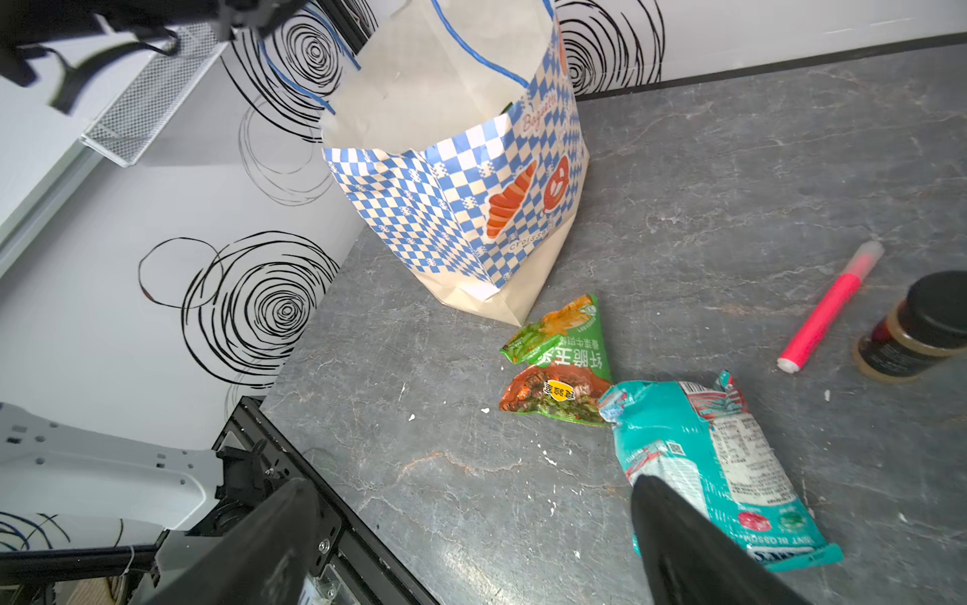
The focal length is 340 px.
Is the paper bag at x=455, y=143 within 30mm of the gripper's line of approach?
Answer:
No
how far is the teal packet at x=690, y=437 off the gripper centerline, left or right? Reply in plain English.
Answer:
About 178mm to the right, I think.
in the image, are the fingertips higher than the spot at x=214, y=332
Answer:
No.
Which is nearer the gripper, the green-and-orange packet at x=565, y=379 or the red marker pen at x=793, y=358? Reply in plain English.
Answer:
Closest is the green-and-orange packet.
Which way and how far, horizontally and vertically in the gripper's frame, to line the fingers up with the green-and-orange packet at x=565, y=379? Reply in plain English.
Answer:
It's 96mm to the right and 131mm down.
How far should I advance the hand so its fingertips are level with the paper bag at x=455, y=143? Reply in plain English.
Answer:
Approximately 215mm.
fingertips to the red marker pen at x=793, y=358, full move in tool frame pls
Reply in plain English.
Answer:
It's 281mm to the right, 86mm down and 176mm forward.
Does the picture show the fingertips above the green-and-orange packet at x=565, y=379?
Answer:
No.
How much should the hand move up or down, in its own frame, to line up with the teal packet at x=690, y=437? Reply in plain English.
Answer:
In the gripper's own frame, the vertical correction needed to align with the teal packet at x=690, y=437 is 128mm down.
